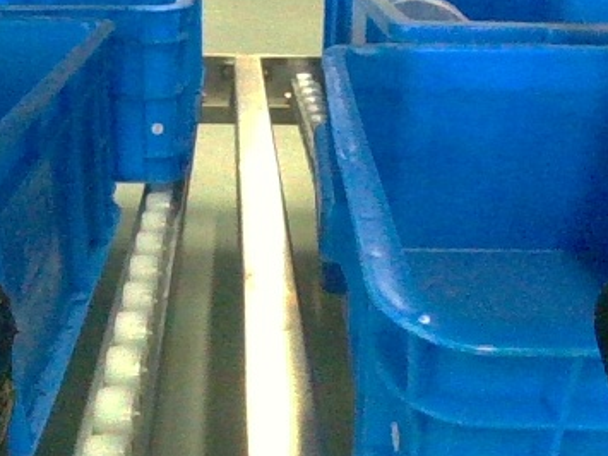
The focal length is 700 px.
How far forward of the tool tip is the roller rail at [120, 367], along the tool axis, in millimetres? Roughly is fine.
225 millimeters

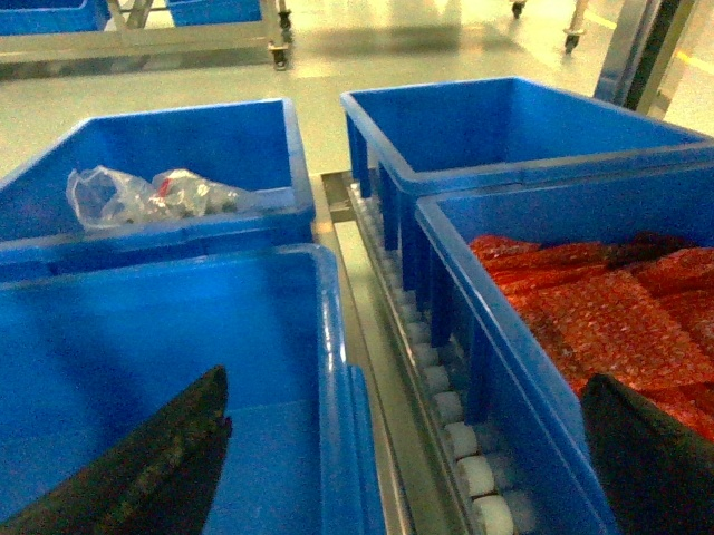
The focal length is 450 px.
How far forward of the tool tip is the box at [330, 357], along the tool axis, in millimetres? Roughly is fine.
111 millimeters

